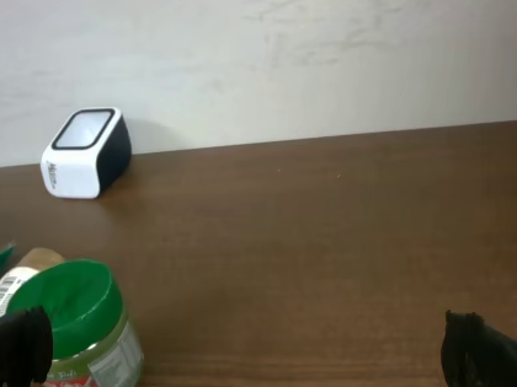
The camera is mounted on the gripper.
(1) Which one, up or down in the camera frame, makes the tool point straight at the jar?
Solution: Down.
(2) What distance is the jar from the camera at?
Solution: 24.2 centimeters.
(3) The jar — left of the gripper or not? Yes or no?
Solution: Yes.
